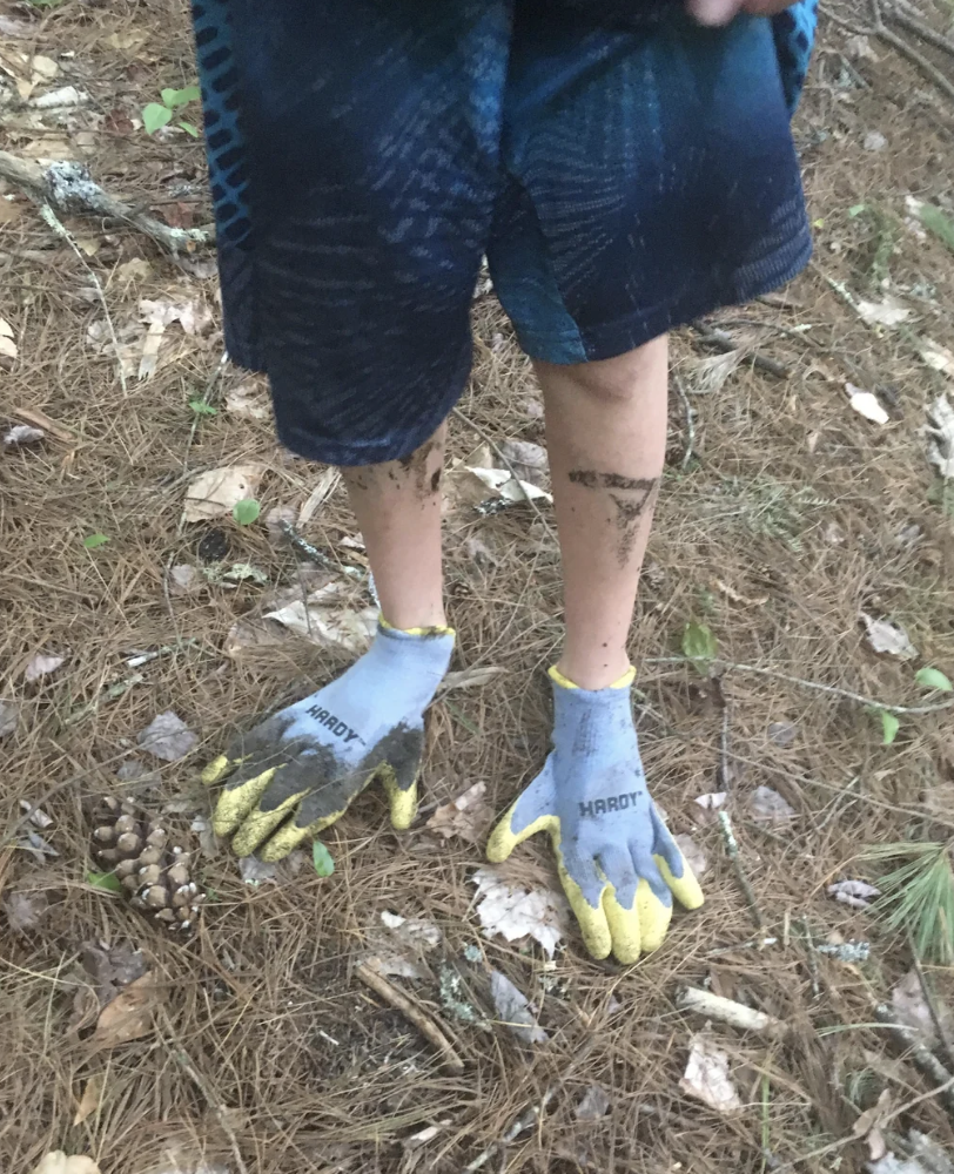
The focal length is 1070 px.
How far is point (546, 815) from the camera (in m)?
0.846
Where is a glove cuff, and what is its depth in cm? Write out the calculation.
Pixel: (573, 686)
Edges: (550, 679), (633, 680)
Apparent size = √((633 - 550)² + (680 - 679)²) = 83 px
Actual size ≈ 6.5 cm
Distance = focal length · actual size / apparent size = 1070 · 6.5 / 83 = 83.8 cm
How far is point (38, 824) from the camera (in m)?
0.814
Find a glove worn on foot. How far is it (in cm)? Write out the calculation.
Pixel: (603, 824)
Edges: (553, 669), (636, 958)
Apparent size = √((636 - 553)² + (958 - 669)²) = 301 px
Actual size ≈ 23.3 cm
Distance = focal length · actual size / apparent size = 1070 · 23.3 / 301 = 82.8 cm
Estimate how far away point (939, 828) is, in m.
0.905
